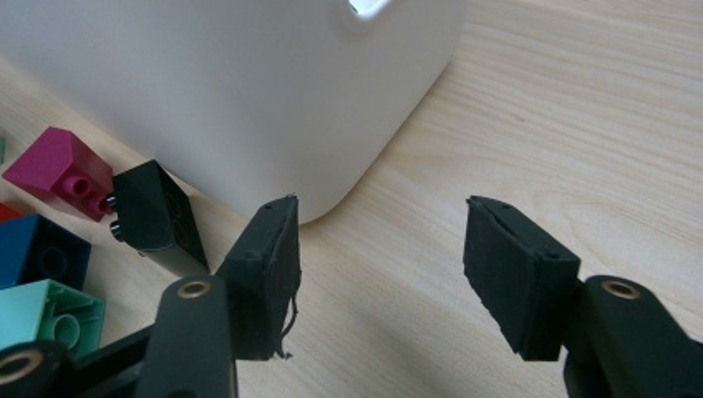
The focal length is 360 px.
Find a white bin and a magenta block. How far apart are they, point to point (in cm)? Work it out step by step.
White bin: at (259, 92), depth: about 9.4 cm
Magenta block: at (60, 169), depth: about 16.0 cm
Gap in the image plane: about 10.7 cm
Depth gap = 16.0 - 9.4 = 6.6 cm
Straight-line distance = sqrt(gap in the image plane^2 + depth gap^2) = sqrt(10.7^2 + 6.6^2) = 12.6 cm
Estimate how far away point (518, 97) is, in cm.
19.8
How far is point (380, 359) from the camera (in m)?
0.137
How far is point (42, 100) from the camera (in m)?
0.237
